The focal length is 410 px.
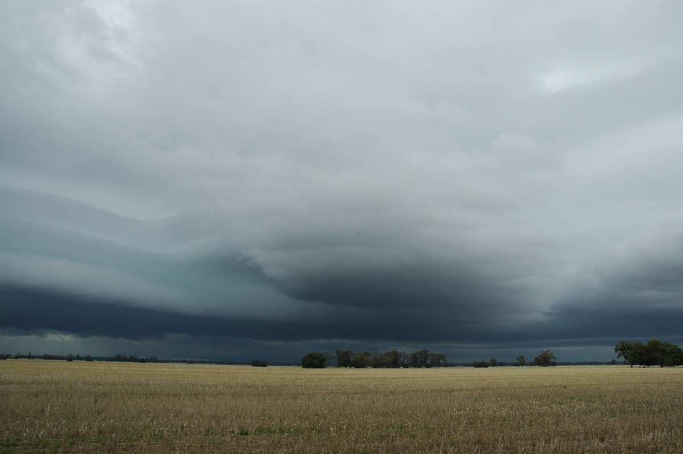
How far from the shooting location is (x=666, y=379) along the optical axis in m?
46.4

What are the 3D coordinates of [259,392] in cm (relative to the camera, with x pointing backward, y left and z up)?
(-2989, 600, -1215)

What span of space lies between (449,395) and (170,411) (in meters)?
17.4

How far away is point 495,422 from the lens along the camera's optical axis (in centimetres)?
1673

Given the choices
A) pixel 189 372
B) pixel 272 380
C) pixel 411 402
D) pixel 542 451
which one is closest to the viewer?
pixel 542 451

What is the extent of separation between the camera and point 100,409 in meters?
19.3

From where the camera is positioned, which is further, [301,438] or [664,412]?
[664,412]

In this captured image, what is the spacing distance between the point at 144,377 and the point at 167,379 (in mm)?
4067

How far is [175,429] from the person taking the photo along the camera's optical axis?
15.1 m

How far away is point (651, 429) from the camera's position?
15.3 m

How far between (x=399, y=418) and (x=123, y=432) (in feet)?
35.6

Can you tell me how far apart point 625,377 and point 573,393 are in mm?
30344

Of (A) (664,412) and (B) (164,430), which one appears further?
(A) (664,412)

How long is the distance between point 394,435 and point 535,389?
22.1m

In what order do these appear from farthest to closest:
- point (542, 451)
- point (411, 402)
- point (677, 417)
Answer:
point (411, 402), point (677, 417), point (542, 451)

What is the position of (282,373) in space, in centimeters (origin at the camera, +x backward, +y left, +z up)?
(-6500, 950, -2341)

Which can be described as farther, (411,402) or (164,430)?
(411,402)

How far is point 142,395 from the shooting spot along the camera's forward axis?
26.0m

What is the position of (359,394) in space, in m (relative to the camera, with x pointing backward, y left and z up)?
(-28.31, -1.29, -11.66)

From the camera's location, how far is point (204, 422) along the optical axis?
1614cm

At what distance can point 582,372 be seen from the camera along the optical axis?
71062mm

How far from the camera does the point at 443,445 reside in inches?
495

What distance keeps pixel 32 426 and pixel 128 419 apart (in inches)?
126
